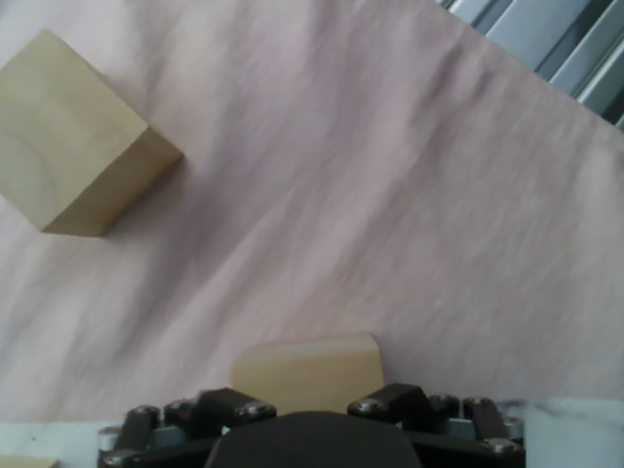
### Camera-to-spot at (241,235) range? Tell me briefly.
Around 292 mm.

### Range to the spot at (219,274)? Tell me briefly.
Somewhere near 291 mm.

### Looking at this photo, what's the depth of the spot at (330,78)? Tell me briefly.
294 mm or so.

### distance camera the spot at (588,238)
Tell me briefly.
288 mm, roughly.

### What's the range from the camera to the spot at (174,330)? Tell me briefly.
I'd say 290 mm.

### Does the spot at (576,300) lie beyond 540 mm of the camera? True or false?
False.

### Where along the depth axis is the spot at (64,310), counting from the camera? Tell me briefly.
Looks like 291 mm.

